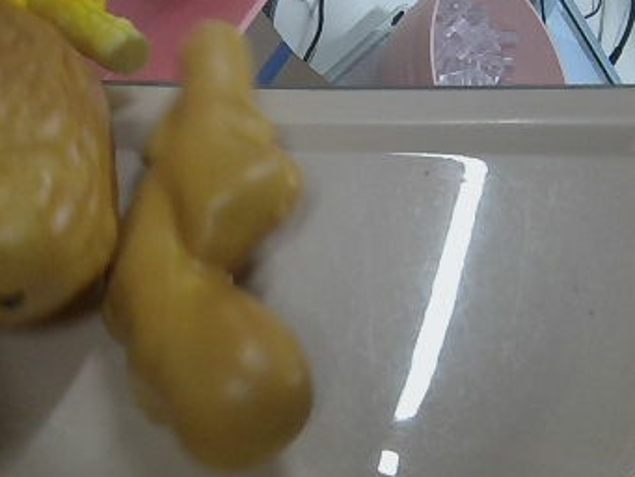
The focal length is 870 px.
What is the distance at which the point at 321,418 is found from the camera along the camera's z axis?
22.0 centimetres

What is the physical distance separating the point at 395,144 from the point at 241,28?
0.512ft

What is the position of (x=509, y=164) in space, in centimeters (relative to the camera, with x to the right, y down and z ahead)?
(5.5, -2.1, 25.1)

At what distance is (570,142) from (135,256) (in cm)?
13.2

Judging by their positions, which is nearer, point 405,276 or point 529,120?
point 405,276

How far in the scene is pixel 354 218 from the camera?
24.2cm

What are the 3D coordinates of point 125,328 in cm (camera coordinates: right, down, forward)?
(-4.6, 2.2, 20.5)

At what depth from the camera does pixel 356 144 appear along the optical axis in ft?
0.828

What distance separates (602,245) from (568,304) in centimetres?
2.1

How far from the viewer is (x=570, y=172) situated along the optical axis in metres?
0.251

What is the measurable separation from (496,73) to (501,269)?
52.0 cm

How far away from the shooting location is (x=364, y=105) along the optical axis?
0.841 feet

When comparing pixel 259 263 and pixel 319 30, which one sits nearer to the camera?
pixel 259 263

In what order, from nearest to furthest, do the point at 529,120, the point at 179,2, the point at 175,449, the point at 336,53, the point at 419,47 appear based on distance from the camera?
the point at 175,449, the point at 529,120, the point at 179,2, the point at 419,47, the point at 336,53

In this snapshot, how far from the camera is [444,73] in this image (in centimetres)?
68.5

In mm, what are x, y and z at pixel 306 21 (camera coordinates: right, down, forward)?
(-9, -180, 719)

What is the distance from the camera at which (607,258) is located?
0.241 m

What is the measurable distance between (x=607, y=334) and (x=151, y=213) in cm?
12.3

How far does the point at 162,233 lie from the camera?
0.686 ft

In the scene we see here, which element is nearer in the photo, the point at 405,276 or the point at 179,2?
the point at 405,276

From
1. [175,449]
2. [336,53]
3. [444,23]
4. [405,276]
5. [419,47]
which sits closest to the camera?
[175,449]

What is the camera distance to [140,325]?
20.0 cm

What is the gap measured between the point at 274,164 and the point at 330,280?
37 mm
